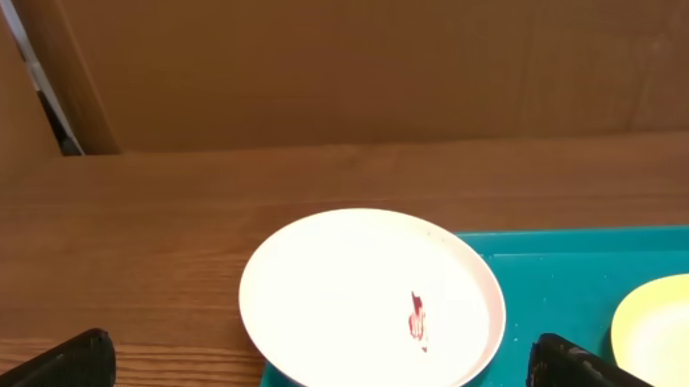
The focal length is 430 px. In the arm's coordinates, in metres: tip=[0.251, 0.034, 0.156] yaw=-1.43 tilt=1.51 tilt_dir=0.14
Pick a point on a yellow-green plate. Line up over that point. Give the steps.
Yellow-green plate: at (676, 333)
Where the gripper would land: below the picture
Offset right in the picture ≈ 0.221 m
Offset up in the picture ≈ 0.133 m
Picture right, in the arm's axes = (cos(yaw), sin(yaw)) = (cos(-1.43), sin(-1.43)) = (0.140, -0.990)
Picture up, in the arm's axes = (-sin(yaw), cos(yaw)) = (0.990, 0.140)
Move = offset right × picture right + offset up × picture up = 0.221 × (0.140, -0.990) + 0.133 × (0.990, 0.140) = (0.163, -0.200) m
Target = tip + move = (0.251, 0.034) + (0.163, -0.200) = (0.414, -0.166) m
Length of the move = √(0.163² + (-0.200)²) = 0.258 m
Lined up before moving (within 0.02 m)? 0.258 ≥ 0.02, so no
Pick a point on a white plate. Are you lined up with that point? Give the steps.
White plate: at (341, 273)
Where the gripper would land: below the picture
Offset right in the picture ≈ 0.004 m
Offset up in the picture ≈ 0.204 m
Picture right, in the arm's axes = (cos(yaw), sin(yaw)) = (cos(-1.43), sin(-1.43)) = (0.140, -0.990)
Picture up, in the arm's axes = (-sin(yaw), cos(yaw)) = (0.990, 0.140)
Move = offset right × picture right + offset up × picture up = 0.004 × (0.140, -0.990) + 0.204 × (0.990, 0.140) = (0.203, 0.025) m
Target = tip + move = (0.251, 0.034) + (0.203, 0.025) = (0.454, 0.059) m
Length of the move = √(0.203² + 0.025²) = 0.205 m
Lined up (within 0.02 m)? 0.205 ≥ 0.02, so no
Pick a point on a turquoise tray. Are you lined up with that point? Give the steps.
Turquoise tray: at (567, 271)
Where the gripper would land: below the picture
Offset right in the picture ≈ 0.185 m
Offset up in the picture ≈ 0.204 m
Picture right, in the arm's axes = (cos(yaw), sin(yaw)) = (cos(-1.43), sin(-1.43)) = (0.140, -0.990)
Picture up, in the arm's axes = (-sin(yaw), cos(yaw)) = (0.990, 0.140)
Move = offset right × picture right + offset up × picture up = 0.185 × (0.140, -0.990) + 0.204 × (0.990, 0.140) = (0.228, -0.155) m
Target = tip + move = (0.251, 0.034) + (0.228, -0.155) = (0.479, -0.121) m
Length of the move = √(0.228² + (-0.155)²) = 0.276 m
Lined up (within 0.02 m)? 0.276 ≥ 0.02, so no
